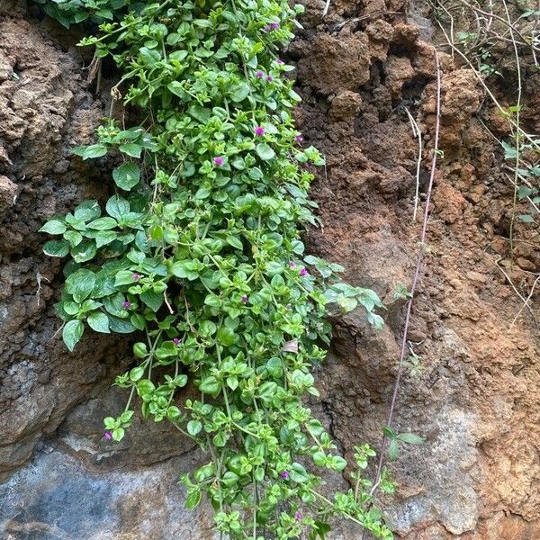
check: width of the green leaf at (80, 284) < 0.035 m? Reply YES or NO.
NO
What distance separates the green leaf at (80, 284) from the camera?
1.16 m
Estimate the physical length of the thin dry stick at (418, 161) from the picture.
0.21 m
